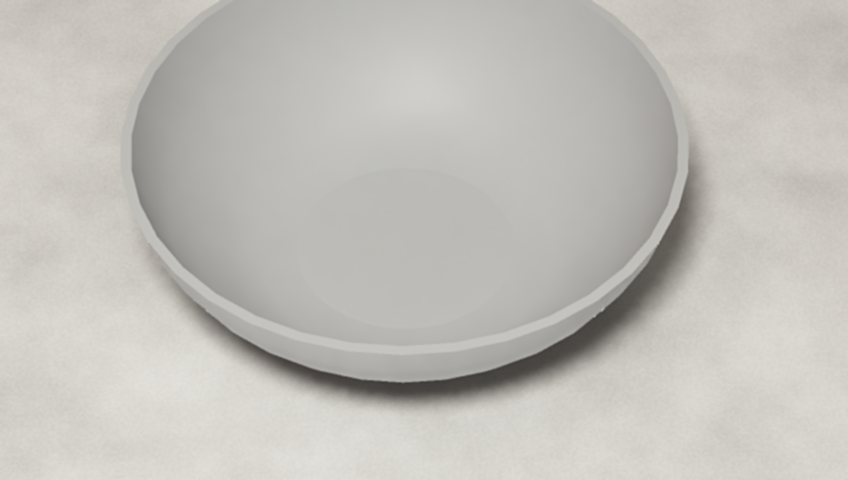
Operator: For this image, determine the depth of point (x=583, y=307). (Unit: m) Digits only.
Robot: 0.642
Operator: Which has more distance from the camera: point (x=717, y=17) or point (x=230, y=298)?
Robot: point (x=717, y=17)
Operator: How far into the scene is the bowl at (x=404, y=175), counting from the camera (m)? Digits only.
Robot: 0.739
Operator: What depth does the camera see point (x=263, y=291) at (m)? Digits only.
Robot: 0.703
Operator: Depth estimate for point (x=125, y=214), please. (Unit: m) Digits only.
Robot: 0.734
